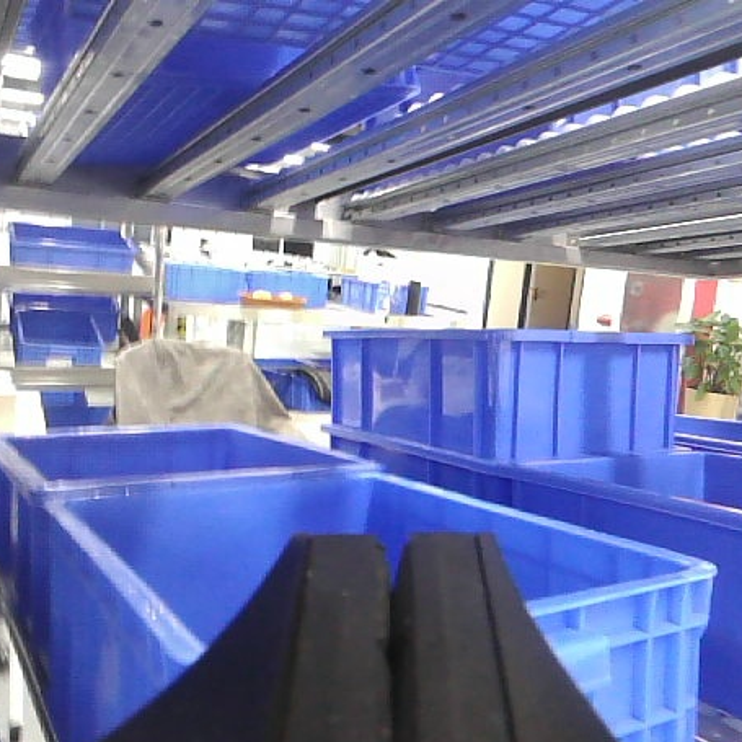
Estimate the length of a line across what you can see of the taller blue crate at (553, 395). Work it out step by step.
Actual span ≈ 47.4 cm
Opposite edges: (335, 395), (675, 395)
Span in the image = 675 - 335 = 340 px
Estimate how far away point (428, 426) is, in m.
1.02
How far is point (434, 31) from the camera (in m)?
0.49
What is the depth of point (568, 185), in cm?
101.7
